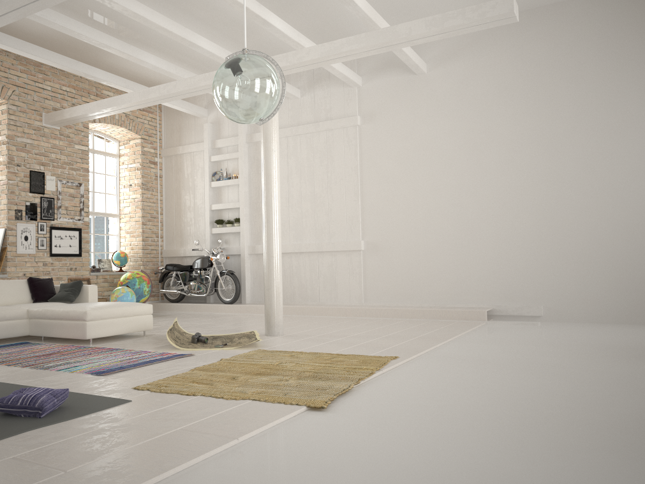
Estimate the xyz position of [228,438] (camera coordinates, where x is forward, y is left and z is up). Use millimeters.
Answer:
(2853, 478, -999)

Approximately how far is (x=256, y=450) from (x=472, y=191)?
24.8 feet

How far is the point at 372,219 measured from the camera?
10.3 meters

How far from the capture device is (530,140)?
9.22 metres

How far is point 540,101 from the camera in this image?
9.18 m

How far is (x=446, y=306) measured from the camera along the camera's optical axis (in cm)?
962

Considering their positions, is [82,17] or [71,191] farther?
[71,191]

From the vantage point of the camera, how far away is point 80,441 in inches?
109

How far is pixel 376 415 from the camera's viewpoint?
343 centimetres

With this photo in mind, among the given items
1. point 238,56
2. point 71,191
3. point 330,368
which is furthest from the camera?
point 71,191

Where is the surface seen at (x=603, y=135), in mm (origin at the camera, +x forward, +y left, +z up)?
(8818, -4001, 1542)

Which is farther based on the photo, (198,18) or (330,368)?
(198,18)

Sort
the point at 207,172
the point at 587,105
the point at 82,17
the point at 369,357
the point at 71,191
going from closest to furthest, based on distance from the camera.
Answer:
the point at 369,357 < the point at 82,17 < the point at 587,105 < the point at 71,191 < the point at 207,172

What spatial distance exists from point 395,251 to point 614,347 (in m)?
4.24

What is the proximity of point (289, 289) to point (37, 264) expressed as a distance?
460 centimetres

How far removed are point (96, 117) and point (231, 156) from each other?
9.62 feet

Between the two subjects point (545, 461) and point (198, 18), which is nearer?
point (545, 461)

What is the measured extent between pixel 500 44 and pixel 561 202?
2668 mm

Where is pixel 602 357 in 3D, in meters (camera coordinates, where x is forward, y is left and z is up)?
(5.63, -2.55, -1.06)

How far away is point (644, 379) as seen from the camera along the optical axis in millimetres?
4604

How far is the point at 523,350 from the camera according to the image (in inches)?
241

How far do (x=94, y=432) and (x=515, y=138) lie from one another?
808cm

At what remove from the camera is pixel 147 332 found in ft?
25.3
